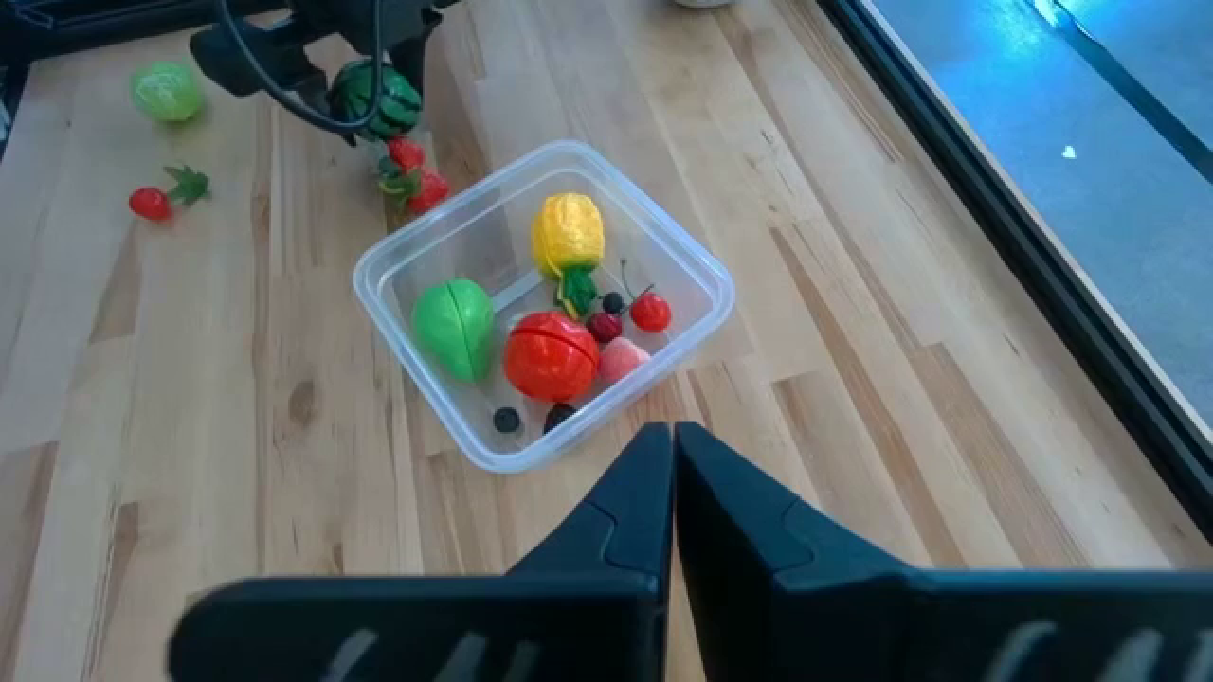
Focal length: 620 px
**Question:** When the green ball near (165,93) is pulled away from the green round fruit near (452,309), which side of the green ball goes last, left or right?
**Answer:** right

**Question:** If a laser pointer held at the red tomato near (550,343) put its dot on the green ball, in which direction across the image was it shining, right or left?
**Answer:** left

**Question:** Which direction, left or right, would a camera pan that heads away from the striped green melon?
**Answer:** right

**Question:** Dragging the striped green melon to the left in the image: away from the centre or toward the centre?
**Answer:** away from the centre

